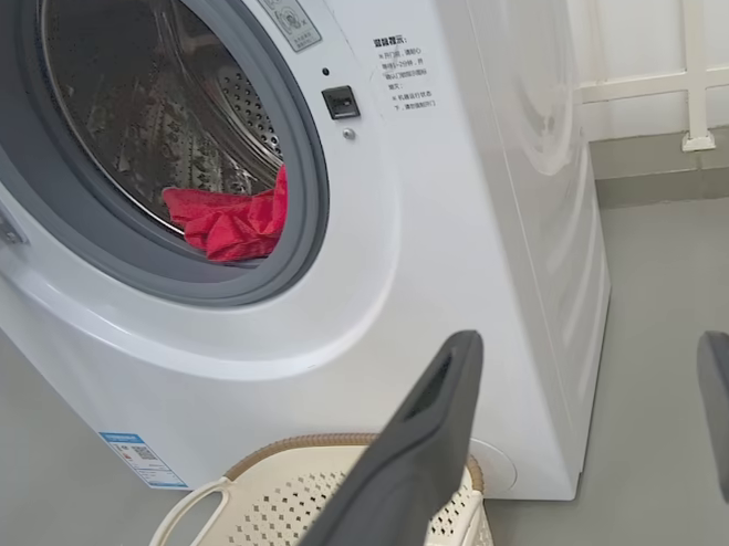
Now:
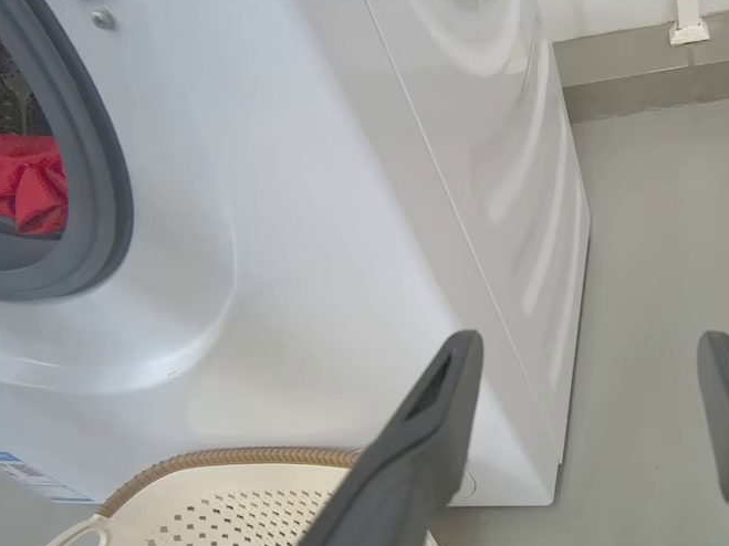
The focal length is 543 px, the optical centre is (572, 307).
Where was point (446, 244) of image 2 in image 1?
[525, 283]
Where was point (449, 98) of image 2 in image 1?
[531, 190]
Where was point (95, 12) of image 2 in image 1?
[345, 130]
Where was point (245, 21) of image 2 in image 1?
[441, 145]
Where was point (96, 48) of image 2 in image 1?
[338, 150]
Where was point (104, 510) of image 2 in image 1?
[229, 475]
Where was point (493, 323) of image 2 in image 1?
[546, 344]
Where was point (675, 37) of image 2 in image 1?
[686, 145]
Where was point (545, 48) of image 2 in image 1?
[585, 147]
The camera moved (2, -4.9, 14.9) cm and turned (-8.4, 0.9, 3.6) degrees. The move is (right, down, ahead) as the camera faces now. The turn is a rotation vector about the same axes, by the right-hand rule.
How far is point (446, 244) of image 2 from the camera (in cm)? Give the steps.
In image 1: (525, 283)
Lens distortion: small
Without the rotation = (525, 283) rotated by (8.4, -0.9, -3.6) degrees = (512, 205)
Disparity in x = 512 - 446 = 66 px
Pixels from centre = 512 - 572 = -60 px
Depth = (focal length · move right - pixels from centre · move ahead) / disparity = (543 · 2 - (-60) · 14.9) / 66 = (1086 - (-894)) / 66 = 1980 / 66 = 30.0 cm
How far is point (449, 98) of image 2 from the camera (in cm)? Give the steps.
In image 1: (531, 190)
Lens distortion: small
Without the rotation = (531, 190) rotated by (8.4, -0.9, -3.6) degrees = (510, 106)
Disparity in x = 510 - 449 = 61 px
Pixels from centre = 510 - 572 = -62 px
Depth = (focal length · move right - pixels from centre · move ahead) / disparity = (543 · 2 - (-62) · 14.9) / 61 = (1086 - (-923.8)) / 61 = 2009.8 / 61 = 32.9 cm
